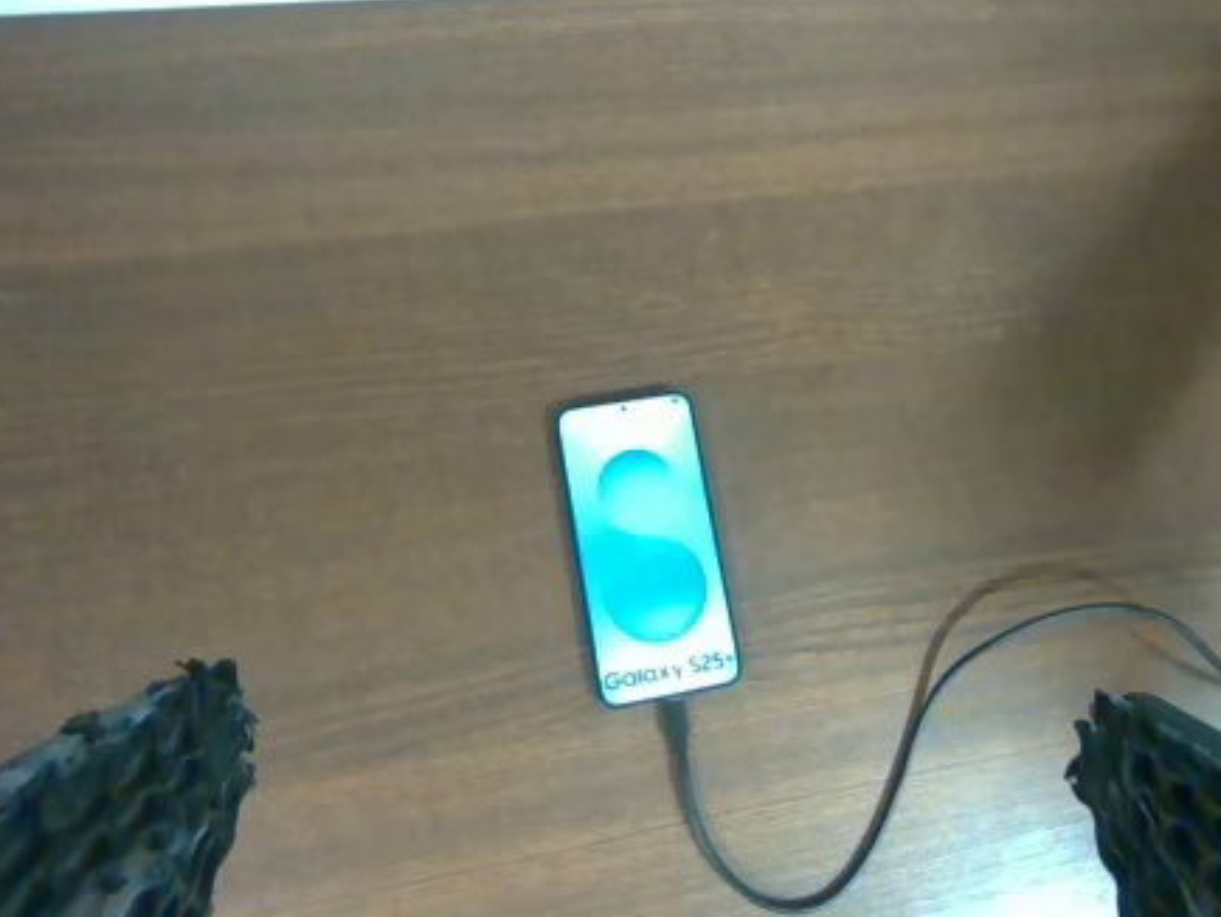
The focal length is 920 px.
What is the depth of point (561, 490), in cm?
49.4
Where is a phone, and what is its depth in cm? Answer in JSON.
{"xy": [628, 440], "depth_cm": 49.7}
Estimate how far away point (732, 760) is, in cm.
47.7
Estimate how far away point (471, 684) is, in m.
0.464
